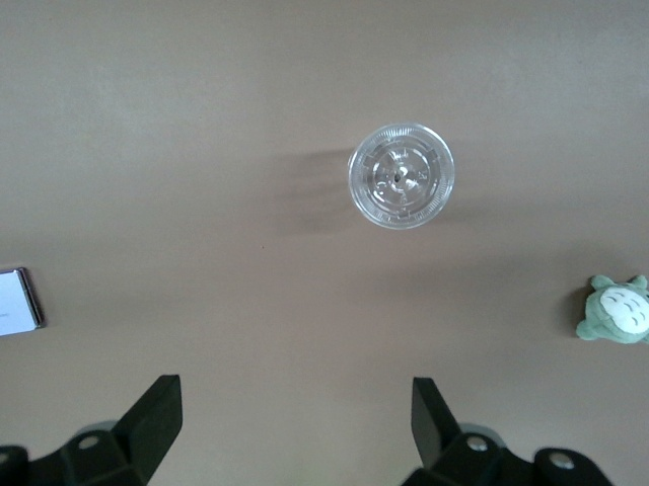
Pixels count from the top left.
Find out if point (624, 113) is farther than 10 inches from the camera
Reply YES or NO.

YES

Find out if point (194, 384) is farther than 30 inches from the camera
Reply YES or NO.

NO

Find out if point (626, 379) is farther than 15 inches from the camera
Reply YES or NO.

YES

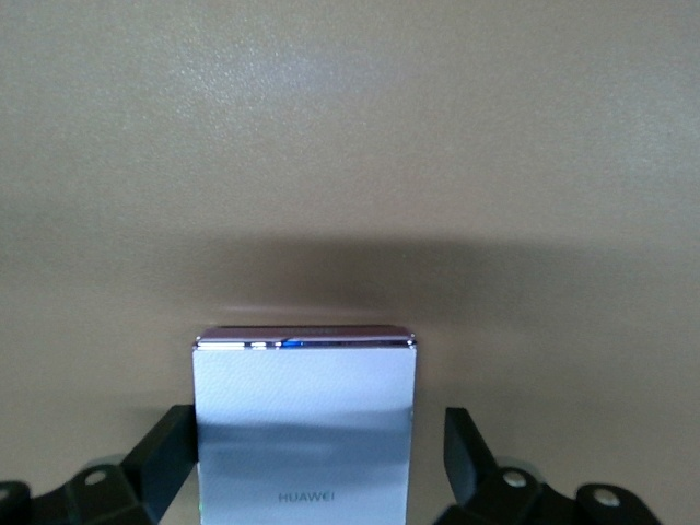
Find out if point (291, 162) is farther than 9 inches from the camera
Reply YES or NO.

NO

Find out if point (438, 183) is farther than 12 inches from the camera
Reply YES or NO.

NO

Find out if point (327, 361) is farther than 9.5 inches from the camera
Reply YES or NO.

NO

